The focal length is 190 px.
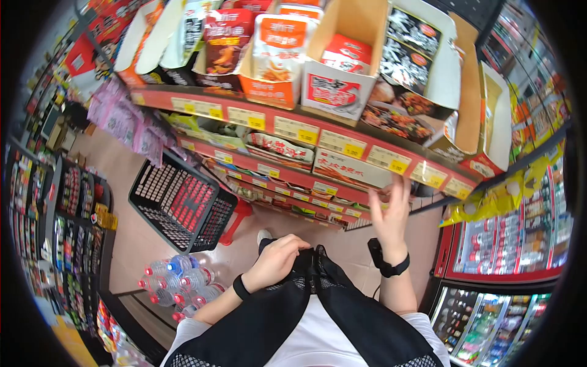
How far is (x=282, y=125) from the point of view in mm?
251

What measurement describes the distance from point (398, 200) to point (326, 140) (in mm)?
151

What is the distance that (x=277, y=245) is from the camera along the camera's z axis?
32.2cm

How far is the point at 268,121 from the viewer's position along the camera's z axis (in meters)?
0.254

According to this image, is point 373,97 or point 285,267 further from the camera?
point 285,267

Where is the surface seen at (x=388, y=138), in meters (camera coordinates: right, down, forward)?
(0.123, -0.041, 0.215)

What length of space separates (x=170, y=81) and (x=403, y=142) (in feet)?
1.195

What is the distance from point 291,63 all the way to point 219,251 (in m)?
1.385

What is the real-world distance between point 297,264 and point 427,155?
35.7 centimetres

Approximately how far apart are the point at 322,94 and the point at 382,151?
111mm

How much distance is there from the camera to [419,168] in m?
0.223

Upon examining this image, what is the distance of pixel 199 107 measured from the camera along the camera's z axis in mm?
271

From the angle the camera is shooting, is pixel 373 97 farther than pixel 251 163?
No

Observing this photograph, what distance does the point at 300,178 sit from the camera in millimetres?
479

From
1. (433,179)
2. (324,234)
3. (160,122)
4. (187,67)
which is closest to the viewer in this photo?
(187,67)

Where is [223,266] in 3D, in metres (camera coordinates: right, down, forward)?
(-0.514, 0.714, 1.219)

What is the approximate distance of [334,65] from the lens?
22.8 centimetres

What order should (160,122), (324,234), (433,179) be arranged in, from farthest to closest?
(324,234) → (160,122) → (433,179)

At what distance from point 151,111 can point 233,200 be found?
59.8 cm

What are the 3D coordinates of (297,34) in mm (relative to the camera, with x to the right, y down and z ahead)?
(6, -157, 175)

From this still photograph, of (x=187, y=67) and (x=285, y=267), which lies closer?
(x=187, y=67)

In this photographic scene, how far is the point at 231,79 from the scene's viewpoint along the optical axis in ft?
0.685

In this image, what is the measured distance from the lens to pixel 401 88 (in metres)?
0.139
